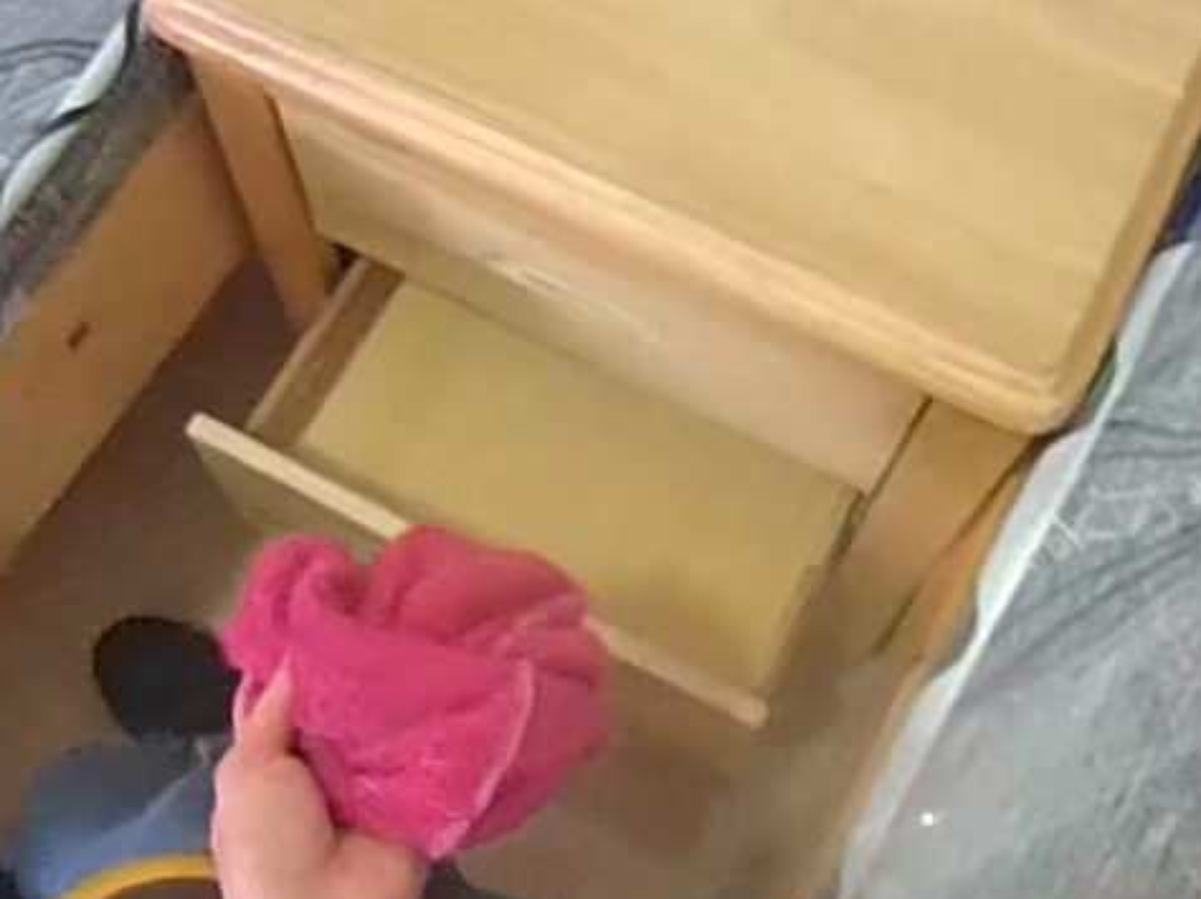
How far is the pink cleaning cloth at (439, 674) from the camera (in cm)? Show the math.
Edges: (227, 659), (610, 659)
Real span ≈ 13.5 cm
Span in the image = 610 - 227 = 383 px
Focal length ≈ 1420 px
Depth = focal length × real span / span in the image = 1420 × 13.5 / 383 = 50.1 cm
